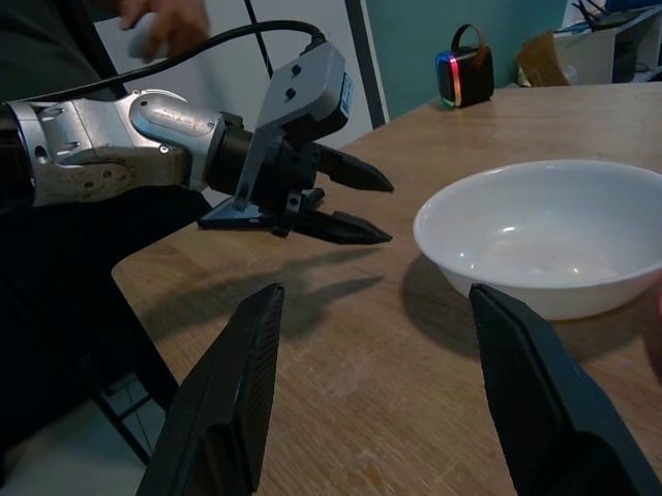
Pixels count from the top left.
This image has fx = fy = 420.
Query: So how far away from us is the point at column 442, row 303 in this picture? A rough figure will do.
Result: 27 cm
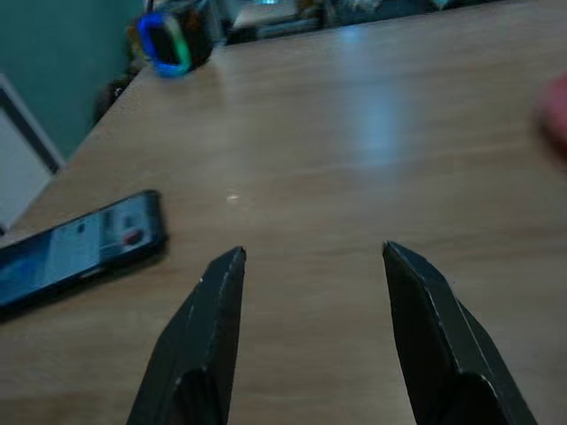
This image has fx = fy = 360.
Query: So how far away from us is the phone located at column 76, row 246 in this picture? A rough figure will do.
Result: 28 cm
